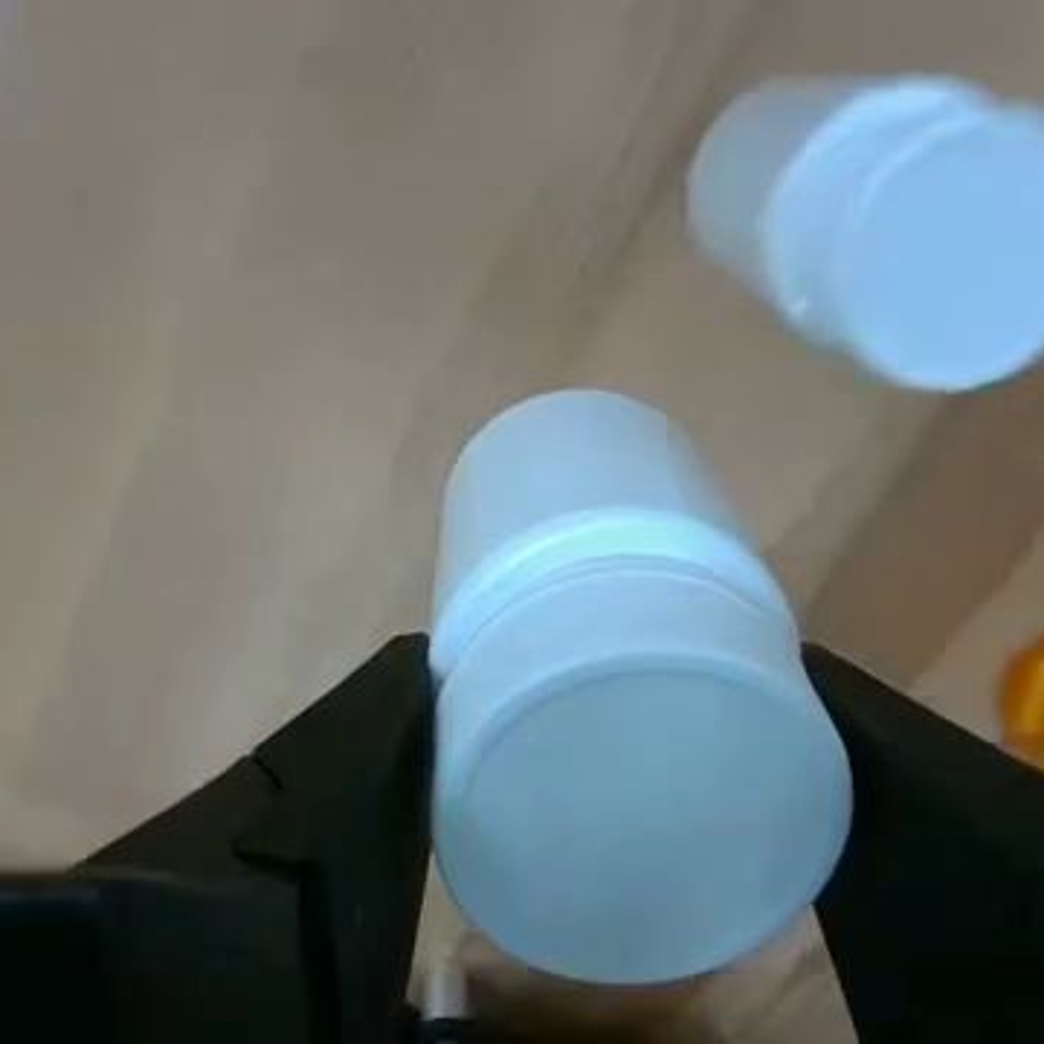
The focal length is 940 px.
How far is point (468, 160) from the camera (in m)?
0.17
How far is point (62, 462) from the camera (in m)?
0.19
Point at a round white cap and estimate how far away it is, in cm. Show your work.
Pixel: (639, 810)
Opposite edges: (439, 777), (848, 777)
Apparent span = 848 − 439 = 409 px
True span ≈ 3.3 cm
Distance from the camera = focal length × true span ÷ apparent span = 940 × 3.3 ÷ 409 = 7.6 cm
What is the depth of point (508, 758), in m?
0.07
